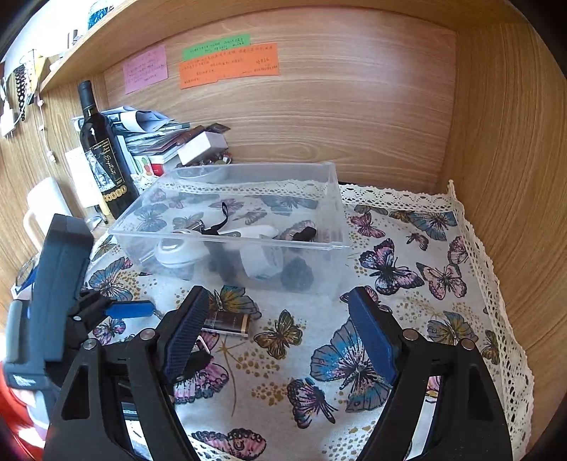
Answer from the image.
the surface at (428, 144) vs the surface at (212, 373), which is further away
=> the surface at (428, 144)
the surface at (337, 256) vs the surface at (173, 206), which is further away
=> the surface at (173, 206)
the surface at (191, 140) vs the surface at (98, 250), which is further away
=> the surface at (191, 140)
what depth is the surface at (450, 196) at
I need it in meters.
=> ~0.266 m
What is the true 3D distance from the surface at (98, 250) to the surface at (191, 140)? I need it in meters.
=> ~0.257 m
